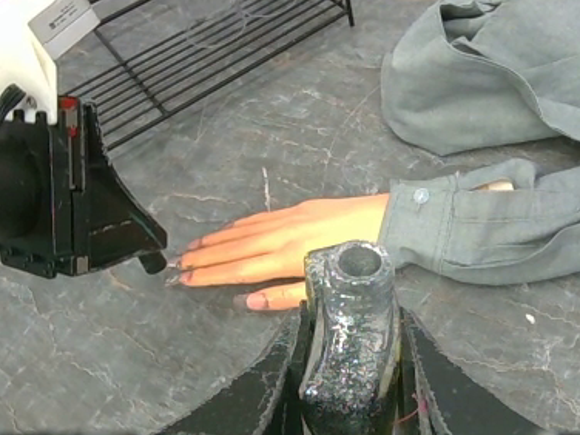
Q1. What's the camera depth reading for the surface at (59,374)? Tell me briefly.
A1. Roughly 17.8 inches from the viewpoint.

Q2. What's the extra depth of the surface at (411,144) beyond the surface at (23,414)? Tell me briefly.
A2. 2.8 inches behind.

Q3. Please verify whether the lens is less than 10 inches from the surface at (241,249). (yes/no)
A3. No

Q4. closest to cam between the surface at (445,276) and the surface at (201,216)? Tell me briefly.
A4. Closer: the surface at (445,276)

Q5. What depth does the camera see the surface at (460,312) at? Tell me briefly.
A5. 16.2 inches.

